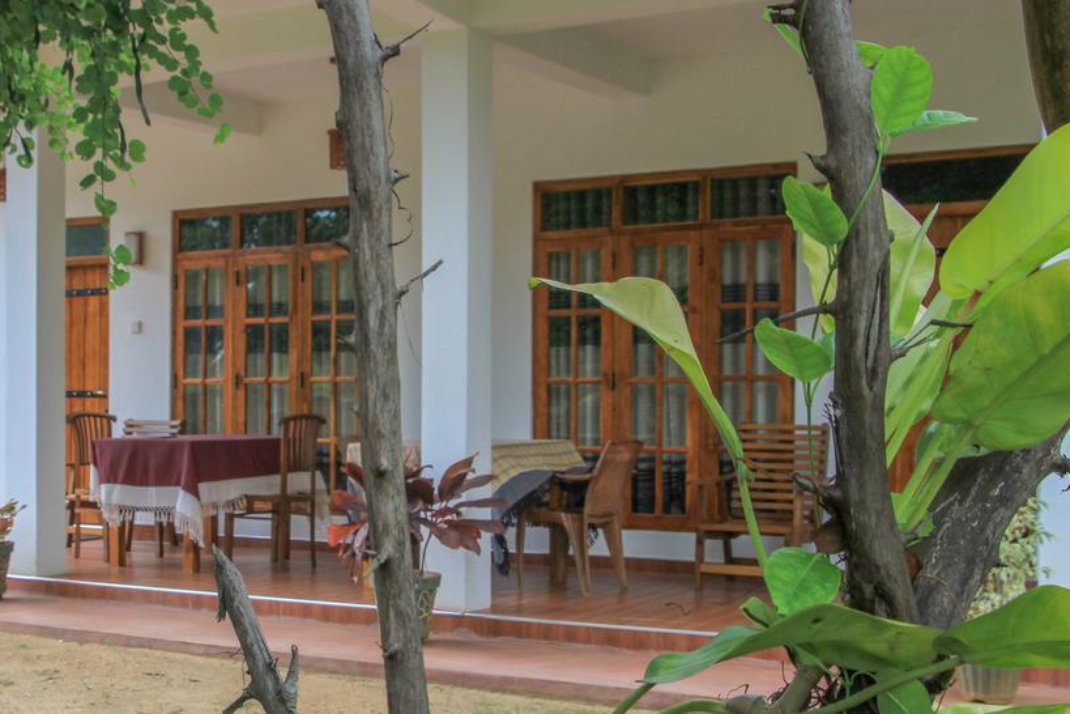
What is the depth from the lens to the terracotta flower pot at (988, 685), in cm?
516.4
